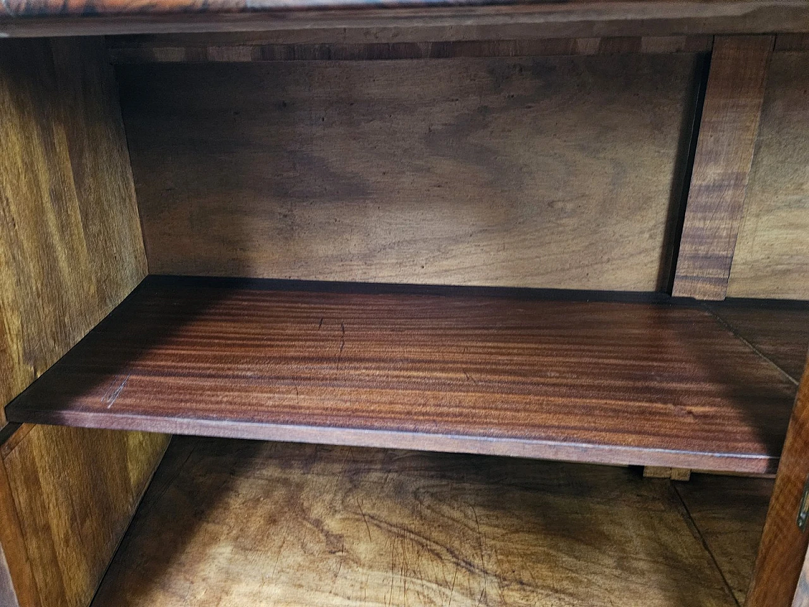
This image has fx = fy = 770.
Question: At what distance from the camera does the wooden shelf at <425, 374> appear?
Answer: About 70.4cm from the camera.

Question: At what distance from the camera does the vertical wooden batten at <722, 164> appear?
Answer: About 78.7cm from the camera.

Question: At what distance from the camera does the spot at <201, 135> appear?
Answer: About 85.8cm from the camera.

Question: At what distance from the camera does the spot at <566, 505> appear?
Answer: About 89.9cm from the camera.

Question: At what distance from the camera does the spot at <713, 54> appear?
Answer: About 75.6cm from the camera.

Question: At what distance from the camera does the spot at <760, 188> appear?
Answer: About 81.5cm from the camera.

